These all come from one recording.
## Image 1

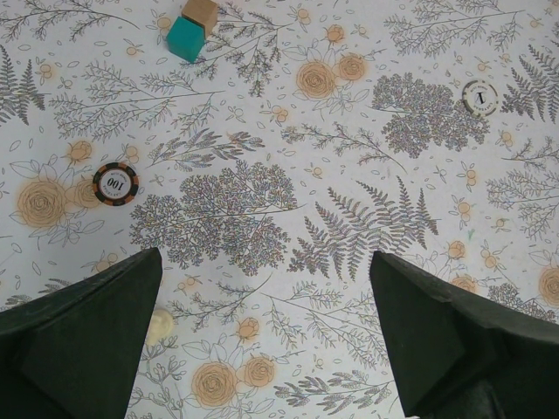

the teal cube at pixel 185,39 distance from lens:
0.335m
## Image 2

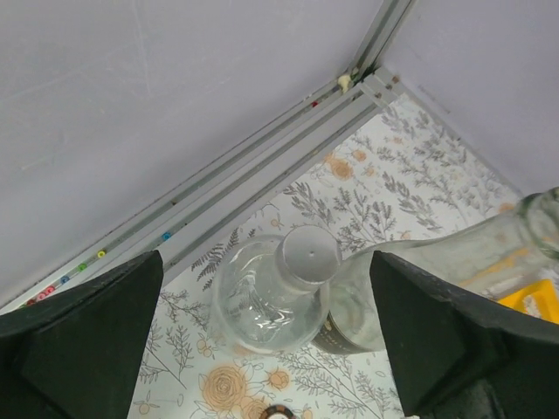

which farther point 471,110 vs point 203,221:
point 471,110
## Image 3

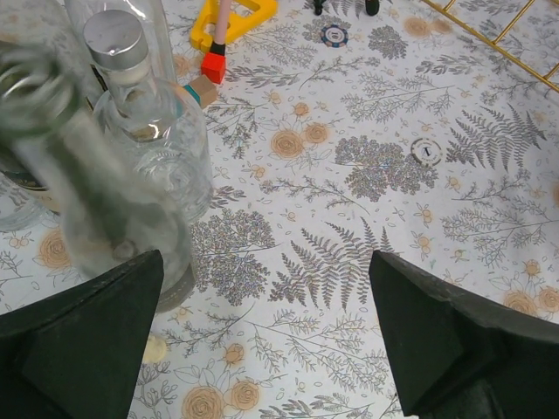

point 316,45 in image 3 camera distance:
0.525m
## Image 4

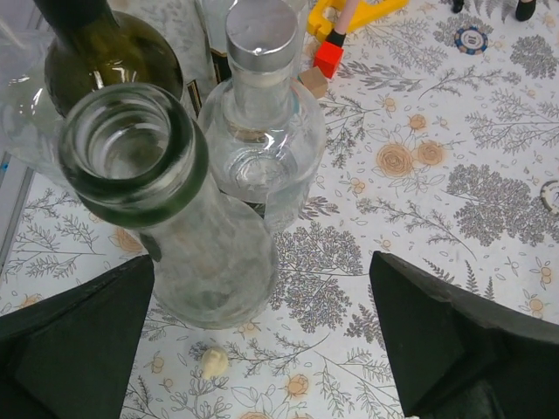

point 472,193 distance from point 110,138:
0.383m
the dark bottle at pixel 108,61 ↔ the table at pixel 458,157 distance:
0.363m
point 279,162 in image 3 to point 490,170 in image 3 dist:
0.271m
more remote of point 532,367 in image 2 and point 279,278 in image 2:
point 279,278 in image 2
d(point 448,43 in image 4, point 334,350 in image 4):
0.381m
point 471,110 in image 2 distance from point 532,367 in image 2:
0.576m
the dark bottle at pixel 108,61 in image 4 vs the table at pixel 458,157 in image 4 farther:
the table
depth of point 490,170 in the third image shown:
0.484m
